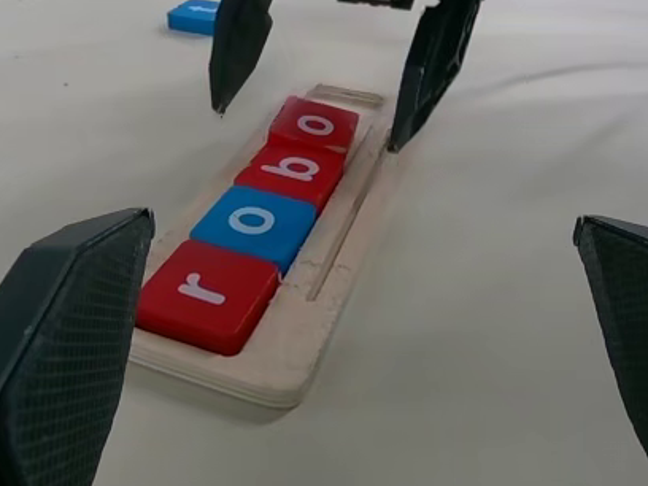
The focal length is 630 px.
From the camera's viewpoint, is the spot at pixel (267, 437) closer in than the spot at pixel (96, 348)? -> No.
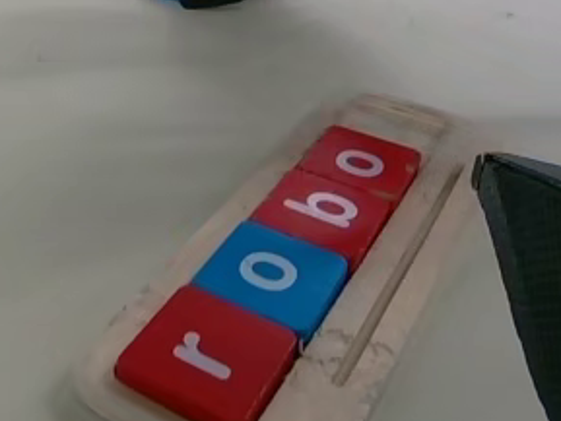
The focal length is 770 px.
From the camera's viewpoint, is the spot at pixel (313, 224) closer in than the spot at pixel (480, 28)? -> Yes.
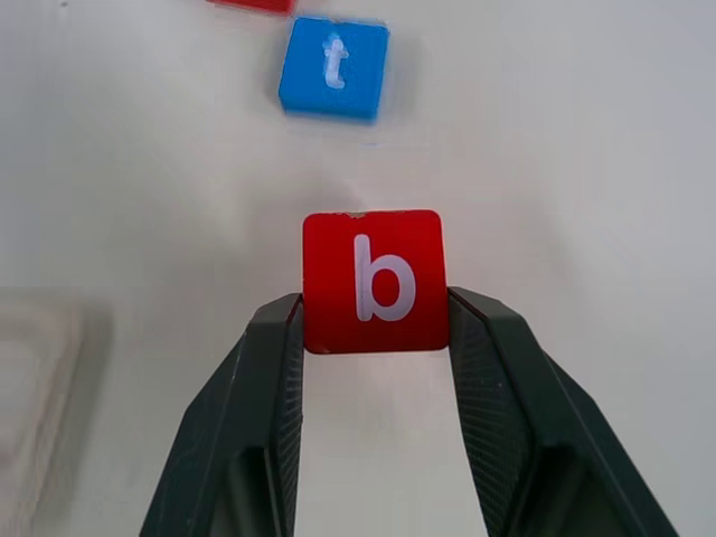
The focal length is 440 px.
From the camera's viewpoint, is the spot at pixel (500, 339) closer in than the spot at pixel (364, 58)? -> Yes.
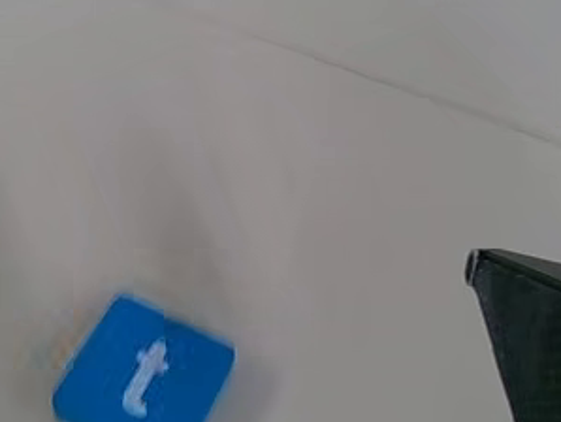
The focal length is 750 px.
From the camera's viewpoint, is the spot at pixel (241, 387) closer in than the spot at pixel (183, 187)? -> Yes.
